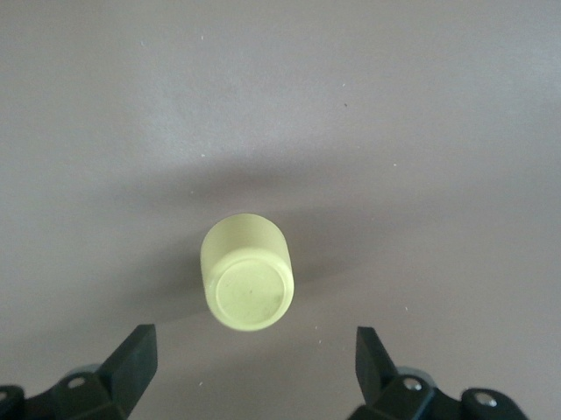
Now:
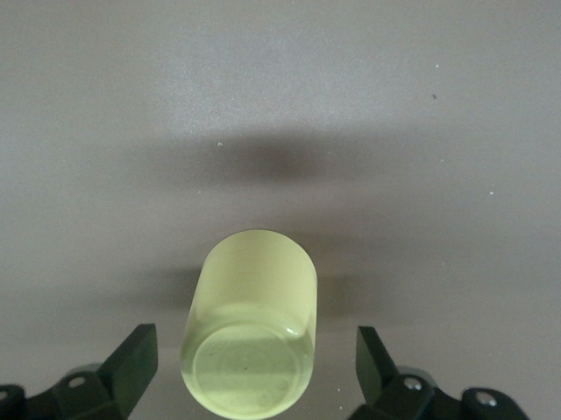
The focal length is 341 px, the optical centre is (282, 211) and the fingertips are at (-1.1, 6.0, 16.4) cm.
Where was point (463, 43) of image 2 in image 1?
[358, 68]
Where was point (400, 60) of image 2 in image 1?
[319, 83]
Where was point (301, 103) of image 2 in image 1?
[258, 120]
